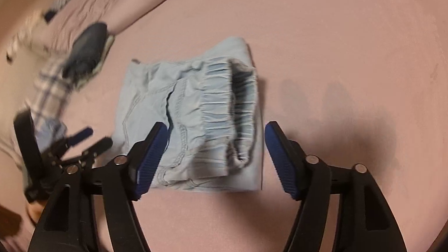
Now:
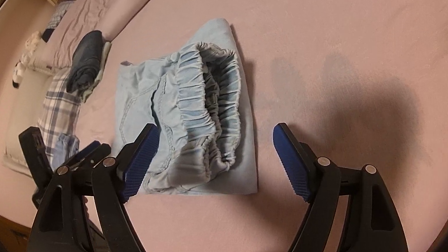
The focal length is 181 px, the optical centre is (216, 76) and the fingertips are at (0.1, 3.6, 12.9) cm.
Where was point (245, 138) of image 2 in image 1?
[255, 143]
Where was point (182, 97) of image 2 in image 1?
[207, 101]
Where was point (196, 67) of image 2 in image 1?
[225, 77]
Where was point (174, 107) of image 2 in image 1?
[196, 109]
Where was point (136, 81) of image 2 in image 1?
[147, 80]
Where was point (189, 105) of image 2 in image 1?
[213, 109]
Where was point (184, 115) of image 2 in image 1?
[206, 117]
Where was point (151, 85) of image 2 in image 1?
[164, 86]
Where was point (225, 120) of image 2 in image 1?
[240, 125]
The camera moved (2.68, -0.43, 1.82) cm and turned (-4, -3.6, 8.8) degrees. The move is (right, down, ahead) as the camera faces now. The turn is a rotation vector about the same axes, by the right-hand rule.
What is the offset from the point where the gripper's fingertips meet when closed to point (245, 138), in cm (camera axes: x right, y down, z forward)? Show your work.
In image 1: (255, 143)
Lens distortion: too large to triangulate
Estimated depth ≈ 12.0 cm
Right of the camera ≈ 2.0 cm
Down from the camera ≈ 4.4 cm
From the fingertips = (right, down, depth) - fingertips = (2.0, 4.4, 12.0) - (0.1, 3.6, 12.9) = (1.9, 0.8, -0.9) cm
Between the fingers? yes
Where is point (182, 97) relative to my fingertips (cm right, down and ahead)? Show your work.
In image 1: (207, 101)
Lens distortion: small
Without the rotation = (207, 101) rotated by (4, 3.6, -8.8) degrees = (221, 88)
Parallax in x = 221 - 182 = 39 px
Pixels from centre = 221 - 216 = 5 px
Depth = (focal length × move right - pixels from centre × move ahead) / parallax = (181 × 2.68 - 5 × 1.82) / 39 = (485.08 - 9.1) / 39 = 475.98 / 39 = 12.2 cm
Right of the camera = (x - centre x) × depth / focal length = (182 - 216) × 12.2 / 181 = -2.3 cm
Down from the camera = (y - centre y) × depth / focal length = (97 - 76) × 12.2 / 181 = 1.4 cm
From the fingertips = (right, down, depth) - fingertips = (-2.3, 1.4, 12.2) - (0.1, 3.6, 12.9) = (-2.4, -2.2, -0.7) cm
Between the fingers? no
